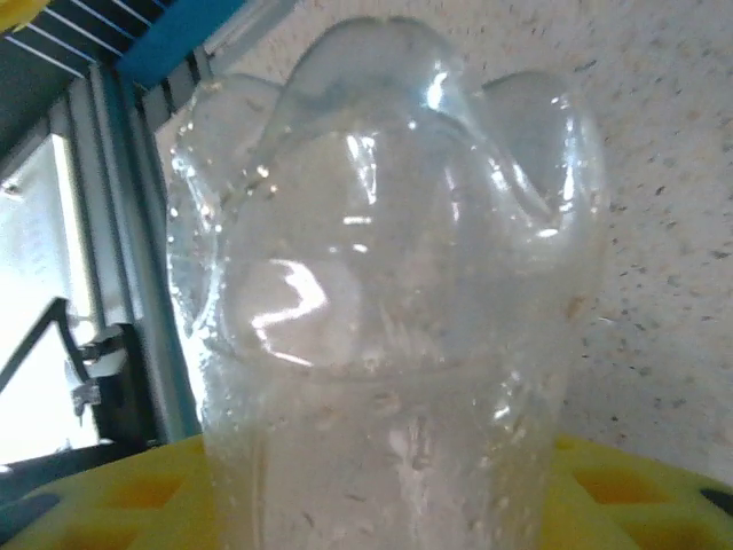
| the spot at 68,288 depth from viewpoint | 33 cm |
| the spot at 117,424 depth from viewpoint | 27 cm |
| the spot at 646,226 depth from viewpoint | 16 cm |
| the spot at 47,410 depth from viewpoint | 32 cm |
| the spot at 487,71 depth from viewpoint | 19 cm |
